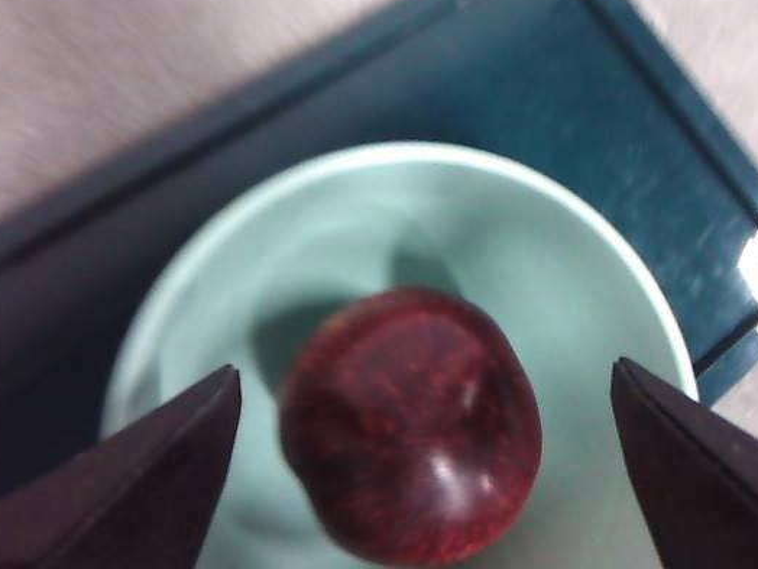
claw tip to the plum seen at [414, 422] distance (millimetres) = 15
